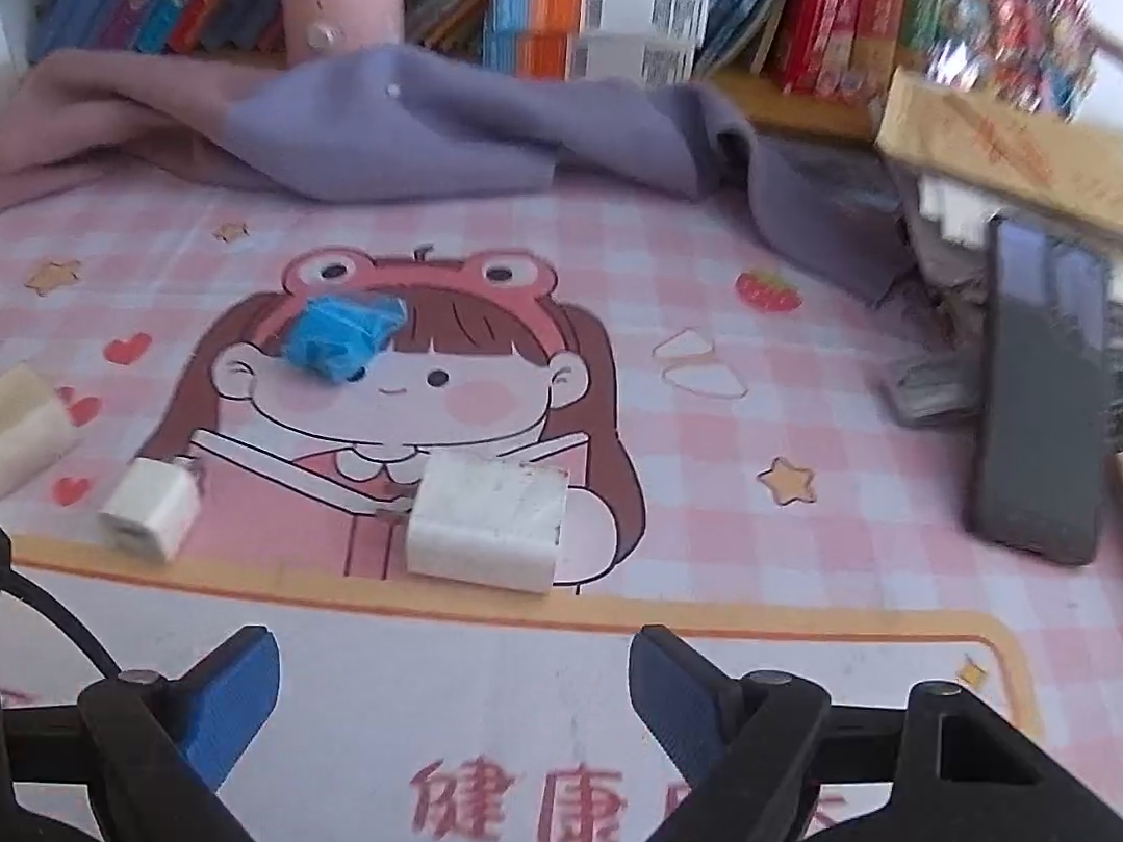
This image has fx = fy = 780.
Question: Which way does the purple cloth @ (398,122) have to go in the picture to reach the white block @ (484,520)? Up or down?
Answer: down

Question: To get to the black phone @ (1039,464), must the white block @ (484,520) move right or left in the picture?
Answer: right

Question: From the purple cloth @ (398,122) to the black phone @ (1039,464): what is the 3D move in camera-relative left/right, up/down and forward/back? In cm, please. Roughly is fine. Positive means right and up and forward.
Answer: (+29, -20, -15)

Question: Does the white block @ (484,520) have a width smaller than 2.2cm?
Answer: nope

Question: The white block @ (484,520) is the goal; which way does the purple cloth @ (398,122) move relative to the camera: farther or closer?
Answer: closer

